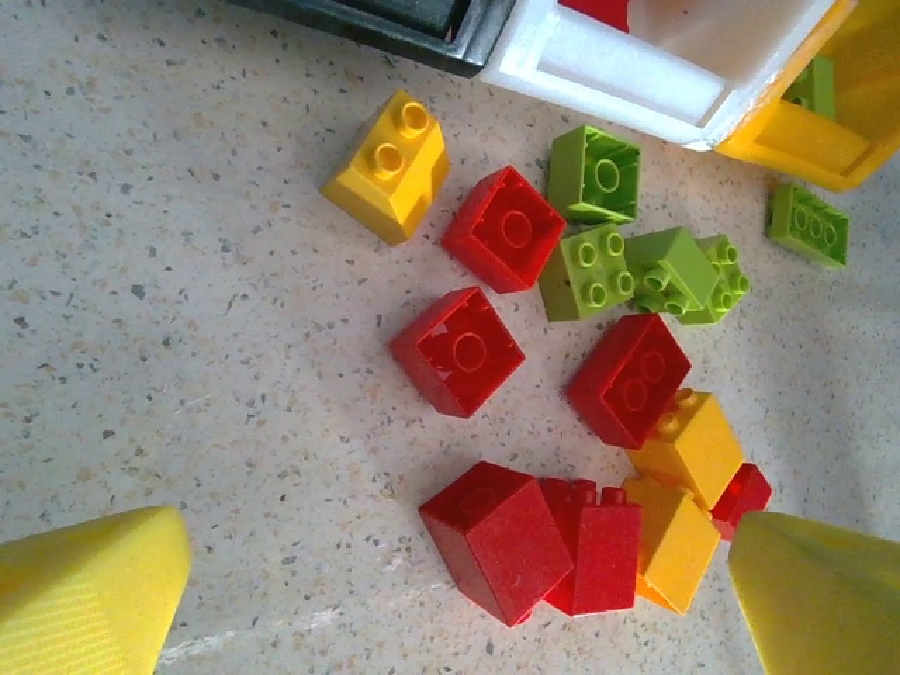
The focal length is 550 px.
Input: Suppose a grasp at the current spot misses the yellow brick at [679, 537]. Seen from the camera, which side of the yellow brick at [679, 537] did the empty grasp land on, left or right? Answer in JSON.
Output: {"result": "left"}
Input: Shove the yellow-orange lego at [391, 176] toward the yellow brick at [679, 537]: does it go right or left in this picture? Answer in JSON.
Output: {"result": "right"}
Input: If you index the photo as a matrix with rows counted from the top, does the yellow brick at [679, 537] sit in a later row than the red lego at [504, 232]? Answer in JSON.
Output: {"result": "yes"}
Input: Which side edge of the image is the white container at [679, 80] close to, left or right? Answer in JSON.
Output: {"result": "right"}
